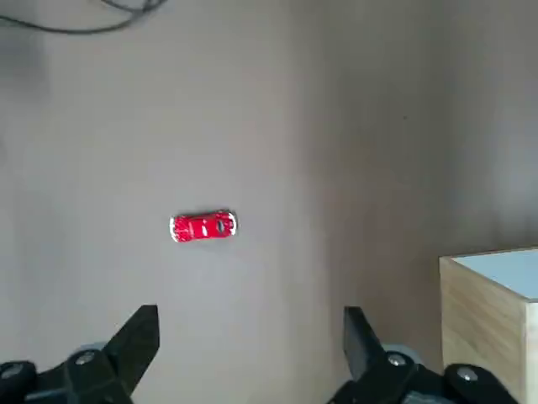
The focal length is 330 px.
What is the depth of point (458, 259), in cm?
58.5
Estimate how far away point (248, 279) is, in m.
0.614
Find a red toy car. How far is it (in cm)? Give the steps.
Location: (217, 225)
Edges: (170, 230), (236, 222)
Apparent size = sqrt((236 - 170)**2 + (230 - 222)**2) = 66 px
True size ~ 12.0 cm
Distance = focal length * true size / apparent size = 330 * 12.0 / 66 = 60.0 cm
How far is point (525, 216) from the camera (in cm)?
59.7
